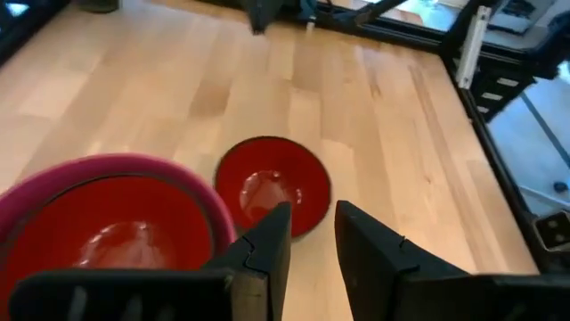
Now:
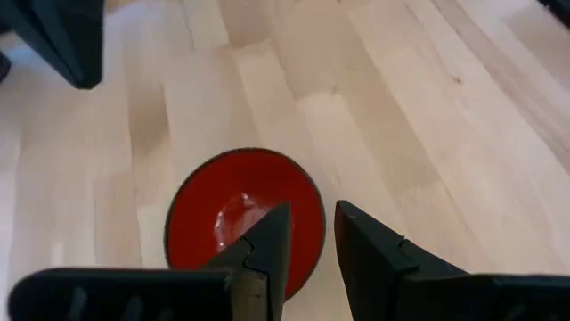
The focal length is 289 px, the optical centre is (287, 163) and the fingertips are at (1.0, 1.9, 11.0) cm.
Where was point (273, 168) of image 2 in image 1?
[303, 161]
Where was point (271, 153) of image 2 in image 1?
[305, 150]
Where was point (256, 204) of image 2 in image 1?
[280, 182]
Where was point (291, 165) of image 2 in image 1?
[319, 163]
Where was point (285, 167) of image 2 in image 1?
[314, 163]
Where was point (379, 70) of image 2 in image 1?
[383, 149]
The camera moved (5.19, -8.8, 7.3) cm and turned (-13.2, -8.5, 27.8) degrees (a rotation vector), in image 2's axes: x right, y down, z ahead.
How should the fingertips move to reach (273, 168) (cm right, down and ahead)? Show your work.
Match in image 1: (303, 161)
Lens distortion: small
Without the rotation = (303, 161) rotated by (13.2, 8.5, -27.8) degrees = (327, 77)
Parallax in y = 77 - 168 = -91 px
Pixels from centre = 77 - 163 = -86 px
Depth = (focal length × move down - pixels from centre × move ahead) / parallax = (289 × (-8.8) - (-86) × 7.3) / (-91) = (-2543.2 - (-627.8)) / (-91) = -1915.4 / (-91) = 21.0 cm
Right of the camera = (x - centre x) × depth / focal length = (273 - 287) × 21.0 / 289 = -1.0 cm
Down from the camera = (y - centre y) × depth / focal length = (168 - 163) × 21.0 / 289 = 0.4 cm
From the fingertips = (right, down, depth) - fingertips = (-1.0, 0.4, 21.0) - (1.0, 1.9, 11.0) = (-2.0, -1.5, 10.0) cm
Between the fingers? no
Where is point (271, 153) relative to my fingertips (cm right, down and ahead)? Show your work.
Match in image 1: (305, 150)
Lens distortion: small
Without the rotation = (305, 150) rotated by (13.2, 8.5, -27.8) degrees = (324, 65)
Parallax in y = 65 - 153 = -88 px
Pixels from centre = 65 - 163 = -98 px
Depth = (focal length × move down - pixels from centre × move ahead) / parallax = (289 × (-8.8) - (-98) × 7.3) / (-88) = (-2543.2 - (-715.4)) / (-88) = -1827.8 / (-88) = 20.8 cm
Right of the camera = (x - centre x) × depth / focal length = (271 - 287) × 20.8 / 289 = -1.2 cm
Down from the camera = (y - centre y) × depth / focal length = (153 - 163) × 20.8 / 289 = -0.7 cm
From the fingertips = (right, down, depth) - fingertips = (-1.2, -0.7, 20.8) - (1.0, 1.9, 11.0) = (-2.2, -2.6, 9.8) cm
Between the fingers? no
